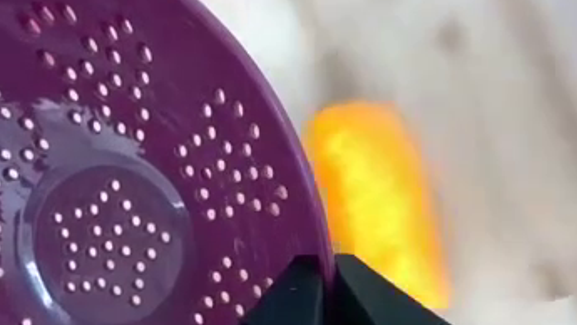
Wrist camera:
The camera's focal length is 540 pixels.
[request] Check whether the distance from the camera to the bowl at (22, 195) exceeds 0.3 meters. Reply YES or NO.
[reply] NO.
[request] Give me the range from the camera to pixel (554, 220). (Unit: metres)
[reply] 0.294
[request] Guess how far pixel (291, 114) is from the lens. (Unit: metres)
[reply] 0.326
[request] Pixel (114, 245) vs pixel (114, 24): is the first one nearer the camera? Reply YES or NO.
[reply] NO.
[request] Is pixel (335, 98) nearer the camera than pixel (114, 233), or is it the reverse?
[reply] pixel (114, 233)
[request] Tell me how far it is between pixel (291, 114) and the bowl at (22, 195). (Unit: metres)
[reply] 0.185
[request] Looking at this photo, what's the depth of pixel (168, 245) in metres?
[reply] 0.159
[request] How far apart, point to point, are pixel (114, 245) and pixel (114, 233) in metres?
[reply] 0.004
